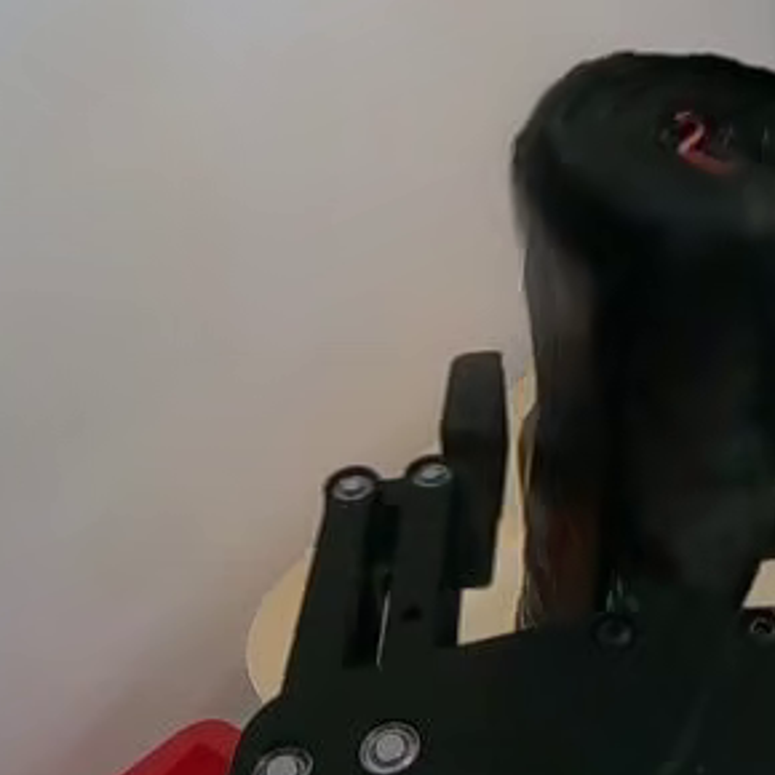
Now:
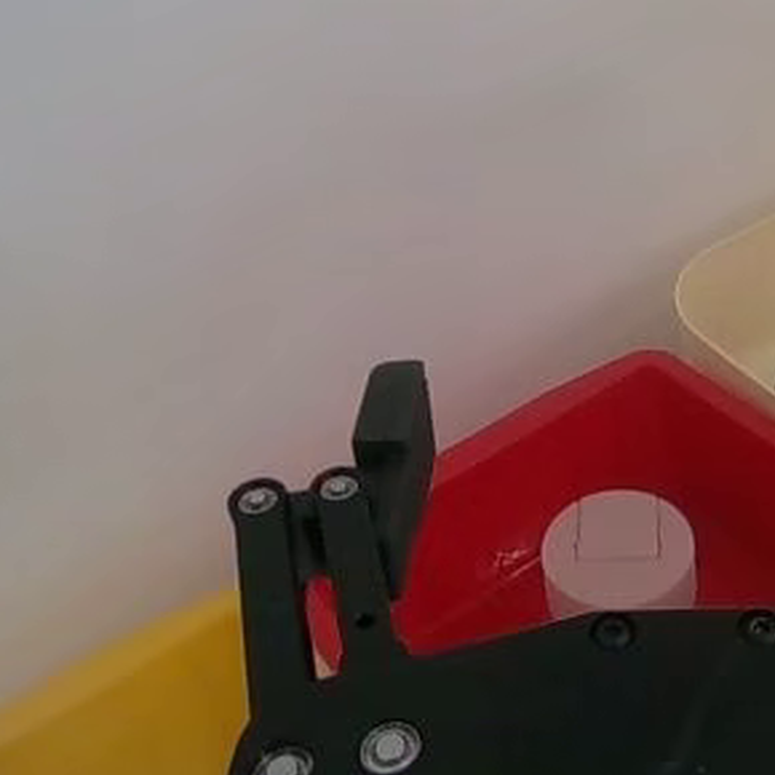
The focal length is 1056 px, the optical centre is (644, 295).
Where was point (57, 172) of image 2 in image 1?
out of view
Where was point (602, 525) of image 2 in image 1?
out of view
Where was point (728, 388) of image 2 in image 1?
hidden
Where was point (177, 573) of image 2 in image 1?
out of view
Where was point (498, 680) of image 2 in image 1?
on the gripper
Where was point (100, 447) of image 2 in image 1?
out of view
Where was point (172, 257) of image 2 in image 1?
out of view
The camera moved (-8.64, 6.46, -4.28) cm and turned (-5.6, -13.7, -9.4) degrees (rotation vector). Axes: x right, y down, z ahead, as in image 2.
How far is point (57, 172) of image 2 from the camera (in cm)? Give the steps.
Match in image 1: out of view, so can't triangulate
Depth by eye ≈ 31.0 cm
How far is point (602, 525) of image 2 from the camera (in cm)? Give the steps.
Match in image 1: out of view, so can't triangulate
Depth by eye ≈ 35.0 cm
